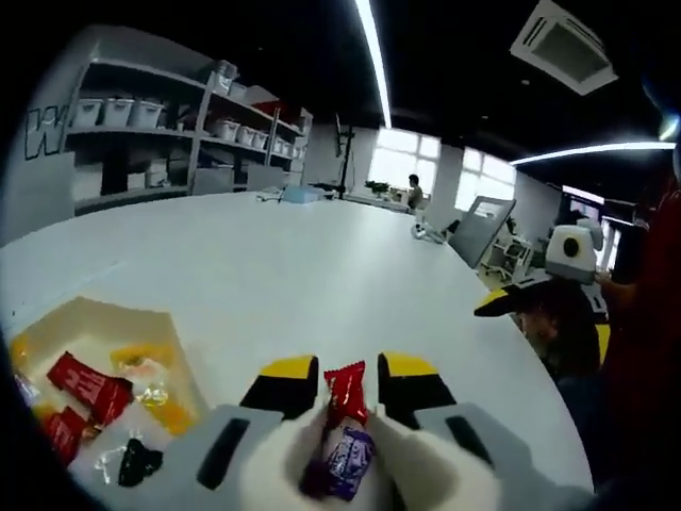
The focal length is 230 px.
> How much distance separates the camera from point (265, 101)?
3.21 metres.
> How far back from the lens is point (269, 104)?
3.34 metres.
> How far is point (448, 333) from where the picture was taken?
0.23 metres.
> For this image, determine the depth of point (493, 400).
0.13 metres.
